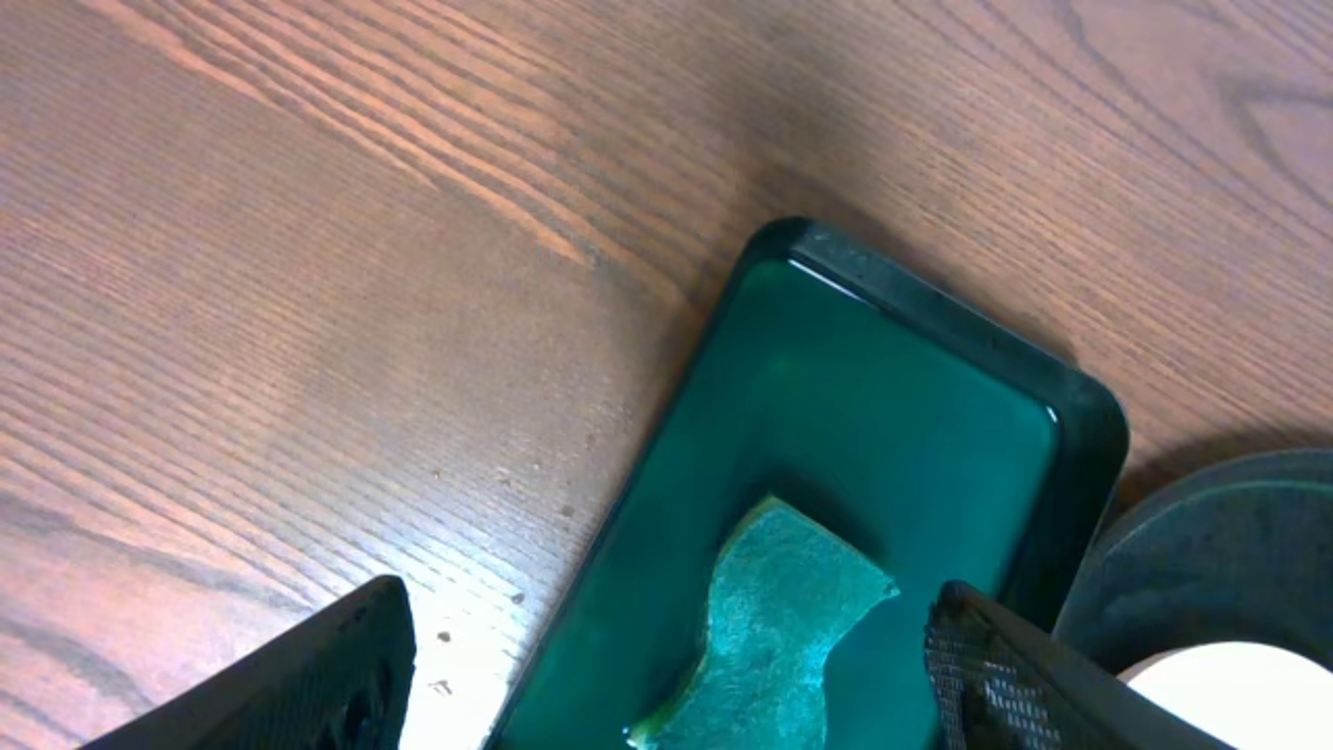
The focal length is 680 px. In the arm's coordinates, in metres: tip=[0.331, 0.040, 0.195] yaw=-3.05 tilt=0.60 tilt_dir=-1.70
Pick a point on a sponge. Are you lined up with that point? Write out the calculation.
Sponge: pixel (798, 586)
Spot straight below the gripper: (599, 512)
Gap right in the image ≈ 0.080 m
Gap up in the image ≈ -0.027 m
Image right, in the arm's axes = (cos(yaw), sin(yaw)) = (cos(-3.05), sin(-3.05)) = (-0.996, -0.091)
Image up, in the arm's axes = (-sin(yaw), cos(yaw)) = (0.091, -0.996)
Move = gap right × image right + gap up × image up = 0.080 × (-0.996, -0.091) + (-0.027) × (0.091, -0.996) = (-0.082, 0.020) m
Goal = tip + move = (0.331, 0.040) + (-0.082, 0.020) = (0.249, 0.060) m
Length of the move = √((-0.082)² + 0.020²) = 0.084 m
Lined up (within 0.02 m)? 0.084 ≥ 0.02, so no
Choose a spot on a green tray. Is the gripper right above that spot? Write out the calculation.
Green tray: pixel (867, 405)
Spot straight below the gripper: (599, 512)
Gap right in the image ≈ 0.120 m
Gap up in the image ≈ 0.049 m
Image right, in the arm's axes = (cos(yaw), sin(yaw)) = (cos(-3.05), sin(-3.05)) = (-0.996, -0.091)
Image up, in the arm's axes = (-sin(yaw), cos(yaw)) = (0.091, -0.996)
Move = gap right × image right + gap up × image up = 0.120 × (-0.996, -0.091) + 0.049 × (0.091, -0.996) = (-0.115, -0.060) m
Goal = tip + move = (0.331, 0.040) + (-0.115, -0.060) = (0.216, -0.020) m
Length of the move = √((-0.115)² + (-0.060)²) = 0.130 m
Lined up (within 0.02 m)? 0.130 ≥ 0.02, so no
